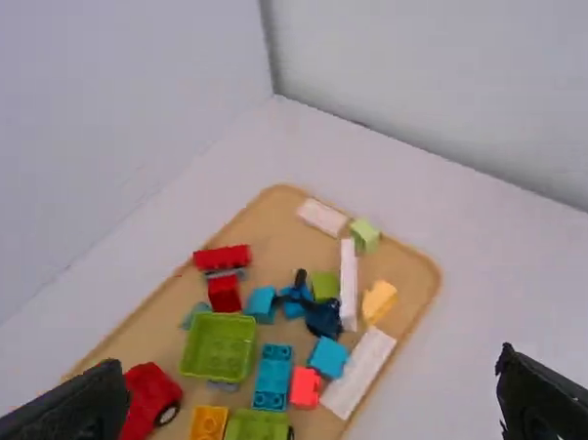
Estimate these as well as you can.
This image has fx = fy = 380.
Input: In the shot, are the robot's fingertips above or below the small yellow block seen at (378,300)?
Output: below
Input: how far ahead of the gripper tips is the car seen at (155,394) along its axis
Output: 19 cm
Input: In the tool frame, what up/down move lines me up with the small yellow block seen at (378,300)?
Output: down 16 cm
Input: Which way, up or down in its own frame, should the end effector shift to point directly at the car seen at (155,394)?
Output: down
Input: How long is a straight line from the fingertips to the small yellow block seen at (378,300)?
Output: 32 cm
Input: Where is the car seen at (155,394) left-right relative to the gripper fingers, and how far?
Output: left 15 cm
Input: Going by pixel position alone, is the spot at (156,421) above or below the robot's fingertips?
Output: below
